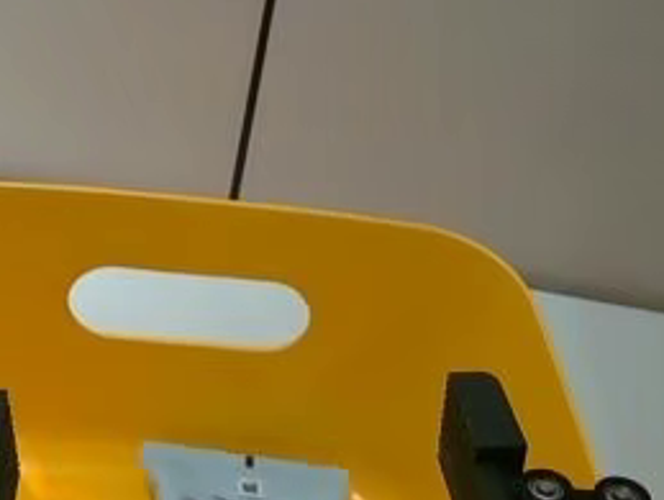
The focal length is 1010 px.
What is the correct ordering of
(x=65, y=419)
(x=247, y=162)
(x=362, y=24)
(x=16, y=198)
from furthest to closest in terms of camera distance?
(x=247, y=162) → (x=362, y=24) → (x=65, y=419) → (x=16, y=198)

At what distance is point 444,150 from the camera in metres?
0.458

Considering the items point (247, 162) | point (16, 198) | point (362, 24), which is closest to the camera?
point (16, 198)

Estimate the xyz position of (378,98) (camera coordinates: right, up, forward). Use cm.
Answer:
(1.9, 6.5, 44.1)

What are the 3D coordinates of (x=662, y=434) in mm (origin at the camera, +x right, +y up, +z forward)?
(144, -82, 467)

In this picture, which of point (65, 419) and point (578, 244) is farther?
point (578, 244)

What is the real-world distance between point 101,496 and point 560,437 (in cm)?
17.6

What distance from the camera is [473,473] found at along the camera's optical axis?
16.9 cm

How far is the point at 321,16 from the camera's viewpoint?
1.362 ft

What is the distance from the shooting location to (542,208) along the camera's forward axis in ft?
1.565

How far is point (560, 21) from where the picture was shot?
1.342ft

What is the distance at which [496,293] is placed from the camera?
0.308 metres

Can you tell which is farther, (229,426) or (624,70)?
(624,70)

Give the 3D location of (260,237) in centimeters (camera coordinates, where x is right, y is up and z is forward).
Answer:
(-2.2, 0.4, 30.5)

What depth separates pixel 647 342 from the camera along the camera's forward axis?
1.669 feet

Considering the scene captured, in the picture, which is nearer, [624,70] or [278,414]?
[278,414]

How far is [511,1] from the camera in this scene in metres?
0.405

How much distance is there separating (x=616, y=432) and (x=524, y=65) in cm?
16.5

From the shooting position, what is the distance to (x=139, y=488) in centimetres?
36.7

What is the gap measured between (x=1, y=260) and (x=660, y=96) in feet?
0.898

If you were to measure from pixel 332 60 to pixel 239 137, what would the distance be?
0.058 metres

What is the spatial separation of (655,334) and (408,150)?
0.158m

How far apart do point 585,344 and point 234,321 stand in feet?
0.554
